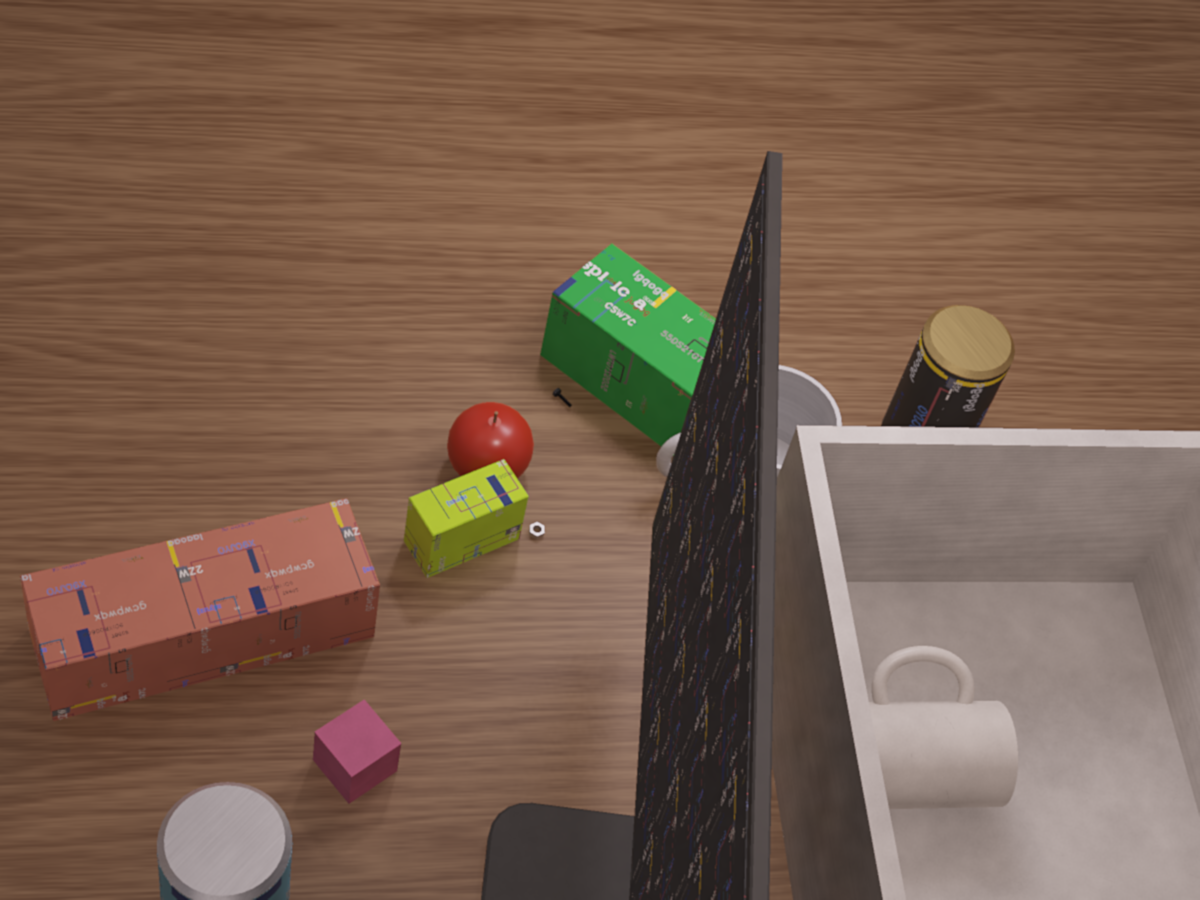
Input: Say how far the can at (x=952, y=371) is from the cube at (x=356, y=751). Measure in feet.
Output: 1.6 ft
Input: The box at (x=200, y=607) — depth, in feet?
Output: 4.1 ft
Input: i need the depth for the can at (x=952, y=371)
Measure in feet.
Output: 4.5 ft
